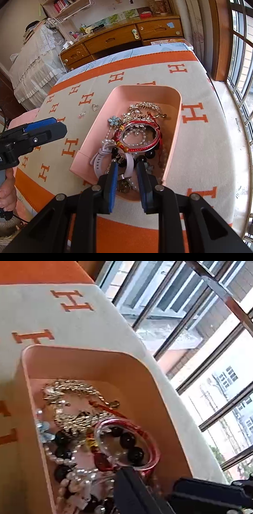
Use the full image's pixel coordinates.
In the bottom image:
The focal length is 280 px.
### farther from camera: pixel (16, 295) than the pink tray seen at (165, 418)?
yes

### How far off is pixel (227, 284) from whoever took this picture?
620 millimeters.

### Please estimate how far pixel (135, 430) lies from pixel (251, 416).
About 507 millimeters.

